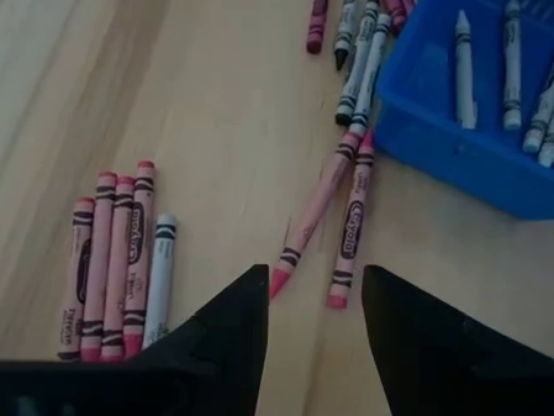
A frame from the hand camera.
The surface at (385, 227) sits 7.7 inches from the camera.
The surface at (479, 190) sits 7.4 inches from the camera.
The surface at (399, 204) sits 7.9 inches from the camera.
